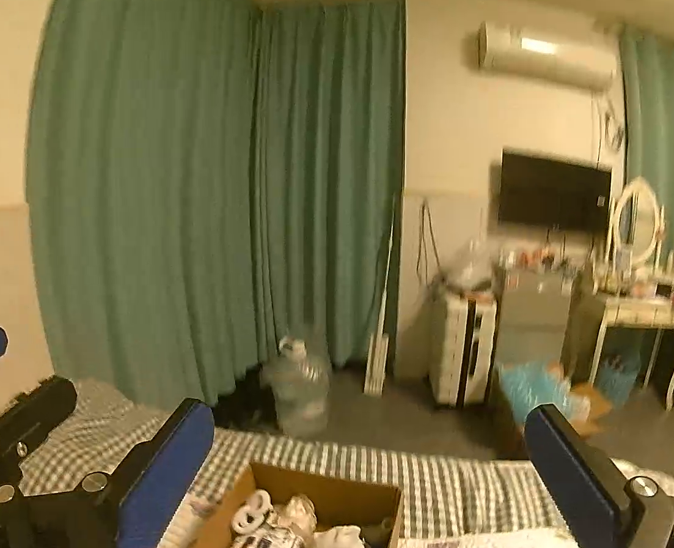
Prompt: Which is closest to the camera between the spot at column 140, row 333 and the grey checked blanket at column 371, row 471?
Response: The grey checked blanket at column 371, row 471.

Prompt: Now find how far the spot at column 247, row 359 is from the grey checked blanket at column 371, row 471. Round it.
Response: 1.6 m.

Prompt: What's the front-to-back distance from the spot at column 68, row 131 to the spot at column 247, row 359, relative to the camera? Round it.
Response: 1.3 m.

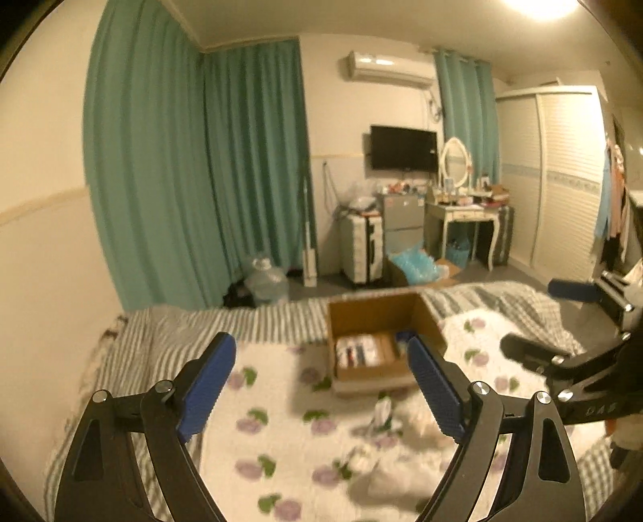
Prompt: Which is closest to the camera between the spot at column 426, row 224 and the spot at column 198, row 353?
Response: The spot at column 198, row 353.

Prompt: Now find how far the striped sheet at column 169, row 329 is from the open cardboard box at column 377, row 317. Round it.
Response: 0.5 m.

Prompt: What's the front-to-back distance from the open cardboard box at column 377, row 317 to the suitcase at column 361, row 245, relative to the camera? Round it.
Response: 1.3 m.

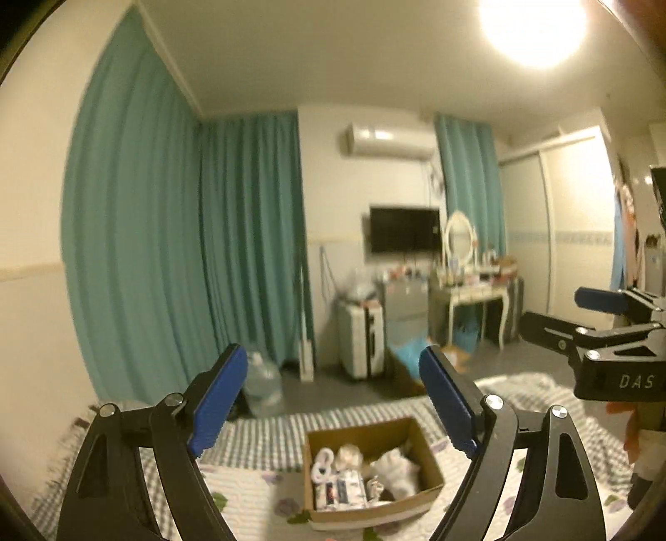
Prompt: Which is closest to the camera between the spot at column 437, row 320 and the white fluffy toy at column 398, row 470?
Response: The white fluffy toy at column 398, row 470.

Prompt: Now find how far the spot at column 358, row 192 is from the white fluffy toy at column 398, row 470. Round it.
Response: 2.0 m.

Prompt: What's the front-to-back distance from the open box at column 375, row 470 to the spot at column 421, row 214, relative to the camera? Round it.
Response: 1.8 m.

